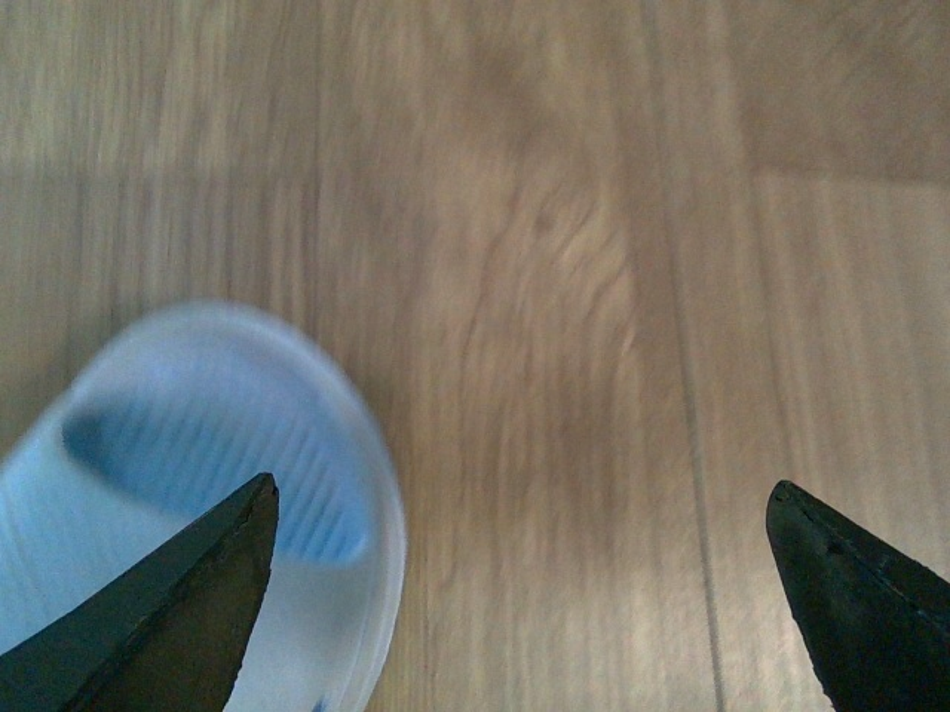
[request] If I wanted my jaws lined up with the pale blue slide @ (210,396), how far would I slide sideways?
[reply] Looks like 9 cm to the left.
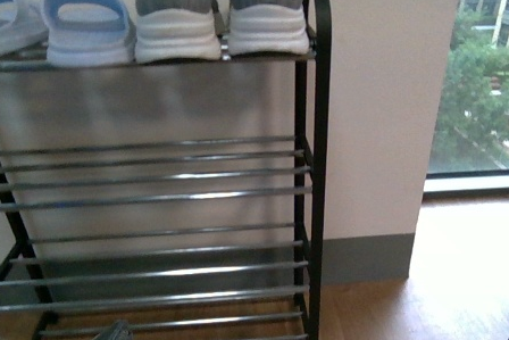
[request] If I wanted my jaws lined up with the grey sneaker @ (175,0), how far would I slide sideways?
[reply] Looks like 11 cm to the left.
